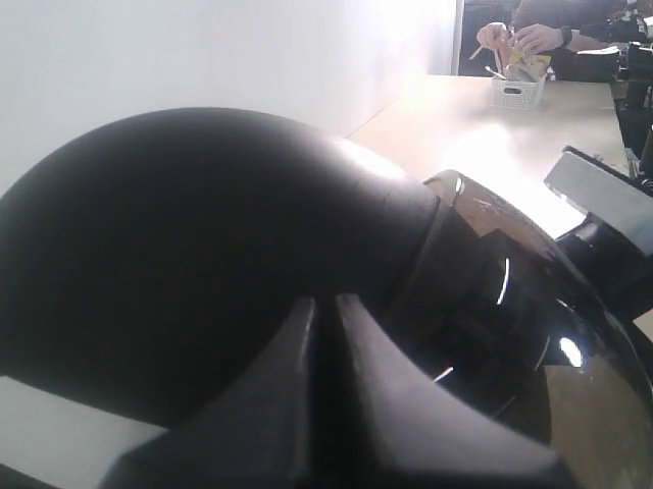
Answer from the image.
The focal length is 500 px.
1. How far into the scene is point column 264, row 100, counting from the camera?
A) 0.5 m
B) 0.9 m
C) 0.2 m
B
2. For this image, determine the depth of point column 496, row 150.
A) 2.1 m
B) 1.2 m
B
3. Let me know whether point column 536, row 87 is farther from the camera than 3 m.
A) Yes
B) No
B
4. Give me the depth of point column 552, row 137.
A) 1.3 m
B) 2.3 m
A
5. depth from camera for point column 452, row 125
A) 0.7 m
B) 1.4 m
B
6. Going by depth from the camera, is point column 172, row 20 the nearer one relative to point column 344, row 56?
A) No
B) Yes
B
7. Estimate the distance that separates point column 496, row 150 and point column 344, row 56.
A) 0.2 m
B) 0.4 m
B
